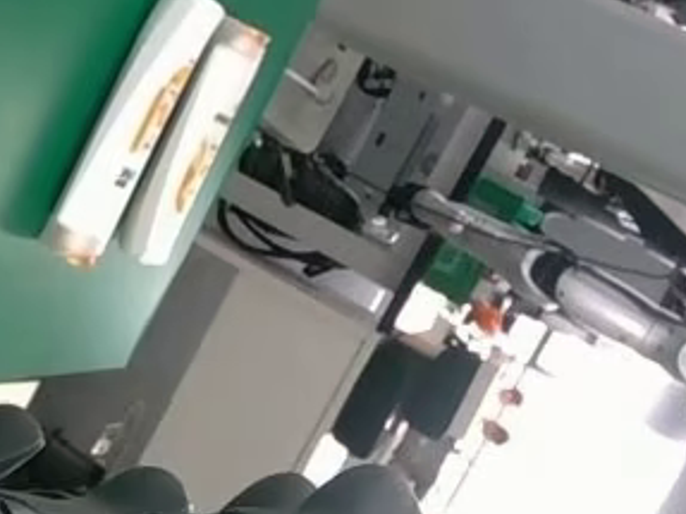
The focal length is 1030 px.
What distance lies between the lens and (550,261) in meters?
1.93

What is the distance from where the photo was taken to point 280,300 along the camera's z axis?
259.7 centimetres

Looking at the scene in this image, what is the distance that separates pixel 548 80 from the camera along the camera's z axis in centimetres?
159.4

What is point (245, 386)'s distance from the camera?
263.8 cm

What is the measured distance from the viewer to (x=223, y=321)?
263.7 cm

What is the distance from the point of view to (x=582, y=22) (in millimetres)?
1585

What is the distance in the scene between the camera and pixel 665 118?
156.9 cm
